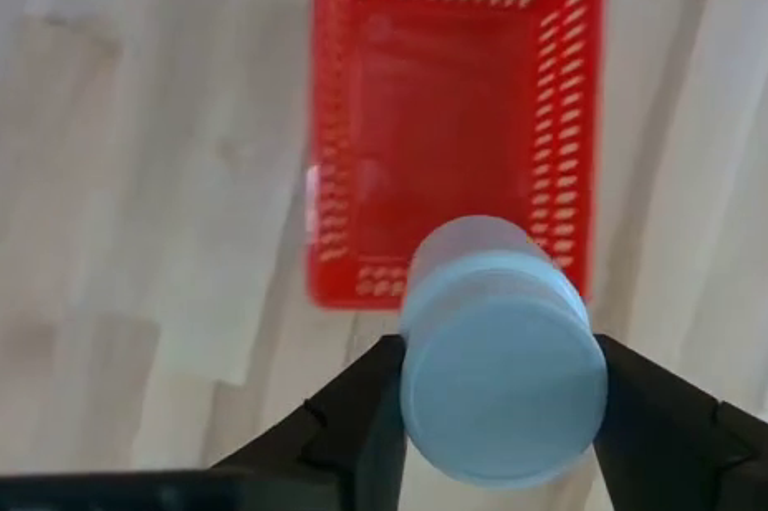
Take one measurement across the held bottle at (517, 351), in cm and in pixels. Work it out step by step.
Actual size ≈ 3.2 cm
Edges: (406, 351), (601, 351)
Apparent size = 601 - 406 = 195 px
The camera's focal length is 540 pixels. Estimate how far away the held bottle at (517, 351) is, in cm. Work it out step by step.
Distance = focal length * actual size / apparent size = 540 * 3.2 / 195 = 8.9 cm
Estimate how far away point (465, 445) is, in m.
0.091
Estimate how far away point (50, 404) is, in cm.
25.4
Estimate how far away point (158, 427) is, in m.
0.262
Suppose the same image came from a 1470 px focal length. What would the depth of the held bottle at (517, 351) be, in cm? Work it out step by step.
Distance = focal length * actual size / apparent size = 1470 * 3.2 / 195 = 24.1 cm
